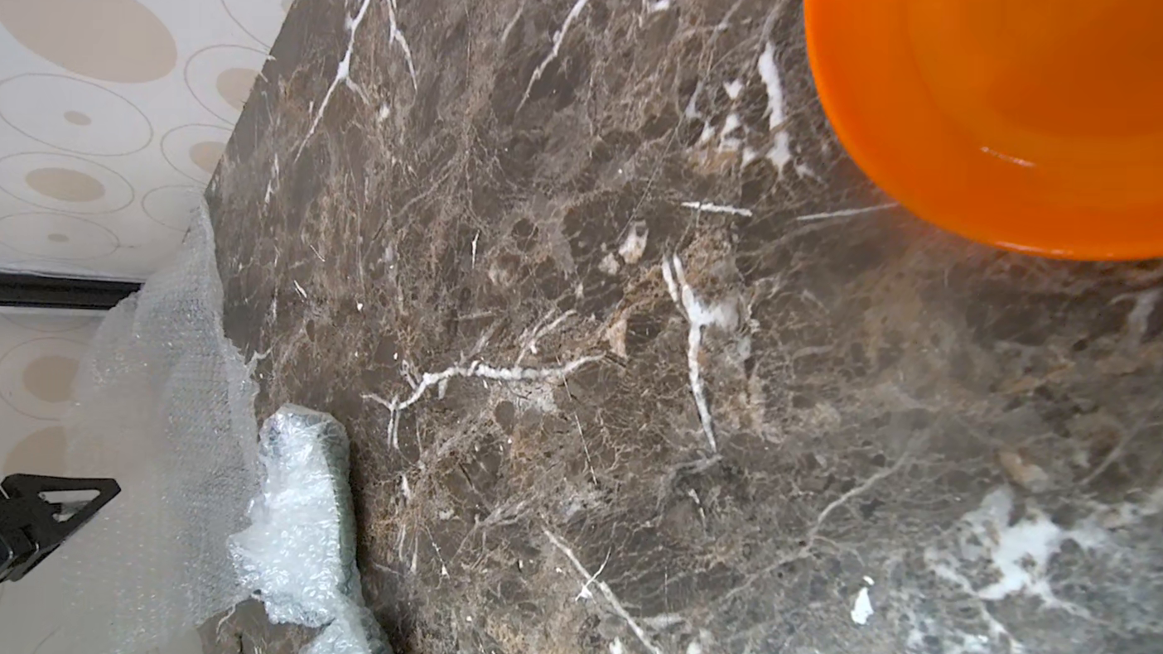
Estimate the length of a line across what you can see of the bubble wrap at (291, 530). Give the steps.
Actual size ~ 15.4 cm
Endpoints: (281, 407), (299, 623)
Size in the image = sqrt((299 - 281)**2 + (623 - 407)**2) = 217 px
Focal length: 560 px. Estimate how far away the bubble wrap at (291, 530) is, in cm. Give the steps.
Depth = focal length * actual size / size in the image = 560 * 15.4 / 217 = 39.7 cm
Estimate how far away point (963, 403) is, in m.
0.15
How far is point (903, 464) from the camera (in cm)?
16.4
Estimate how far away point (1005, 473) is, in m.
0.15
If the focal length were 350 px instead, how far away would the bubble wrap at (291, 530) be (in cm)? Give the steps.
Depth = focal length * actual size / size in the image = 350 * 15.4 / 217 = 24.8 cm
